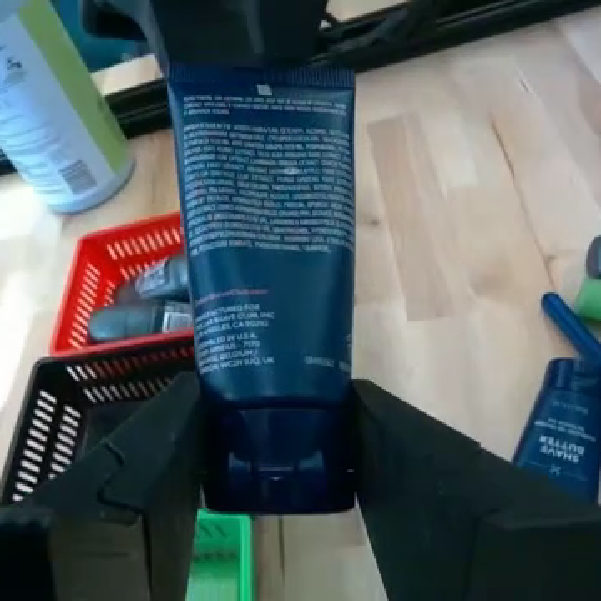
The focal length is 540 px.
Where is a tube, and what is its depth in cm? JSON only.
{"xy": [261, 234], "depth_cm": 10.8}
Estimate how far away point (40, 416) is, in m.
0.355
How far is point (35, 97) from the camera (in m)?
0.496
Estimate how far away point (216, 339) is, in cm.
10.4
